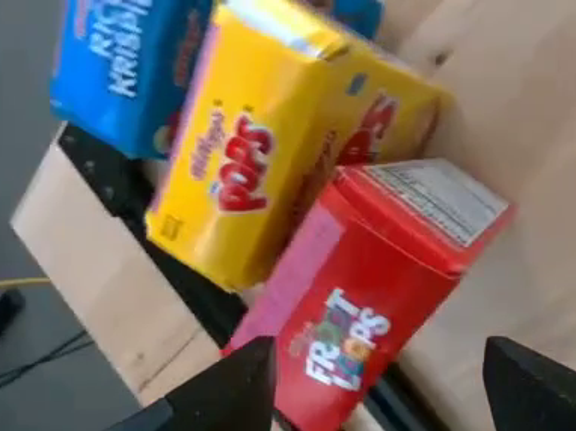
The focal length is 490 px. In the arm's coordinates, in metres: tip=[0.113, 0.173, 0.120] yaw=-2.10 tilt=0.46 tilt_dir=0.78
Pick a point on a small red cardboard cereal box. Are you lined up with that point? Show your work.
Small red cardboard cereal box: pixel (361, 309)
Spot straight below the gripper: (410, 339)
Offset right in the image ≈ -0.013 m
Offset up in the image ≈ 0.006 m
Image right, in the arm's axes = (cos(yaw), sin(yaw)) = (cos(-2.10), sin(-2.10)) = (-0.505, -0.863)
Image up, in the arm's axes = (-sin(yaw), cos(yaw)) = (0.863, -0.505)
Move = offset right · image right + offset up · image up = -0.013 · (-0.505, -0.863) + 0.006 · (0.863, -0.505) = (0.012, 0.008) m
Goal = tip + move = (0.113, 0.173) + (0.012, 0.008) = (0.125, 0.181) m
Distance to move = √(0.012² + 0.008²) = 0.014 m
Lined up (within 0.02 m)? 0.014 < 0.02, so yes
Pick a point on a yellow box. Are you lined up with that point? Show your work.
Yellow box: pixel (252, 151)
Spot straight below the gripper: (410, 339)
Offset right in the image ≈ -0.041 m
Offset up in the image ≈ 0.047 m
Image right, in the arm's axes = (cos(yaw), sin(yaw)) = (cos(-2.10), sin(-2.10)) = (-0.505, -0.863)
Image up, in the arm's axes = (-sin(yaw), cos(yaw)) = (0.863, -0.505)
Move = offset right · image right + offset up · image up = -0.041 · (-0.505, -0.863) + 0.047 · (0.863, -0.505) = (0.061, 0.012) m
Goal = tip + move = (0.113, 0.173) + (0.061, 0.012) = (0.174, 0.185) m
Distance to move = √(0.061² + 0.012²) = 0.062 m
Lined up (within 0.02 m)? 0.062 ≥ 0.02, so no
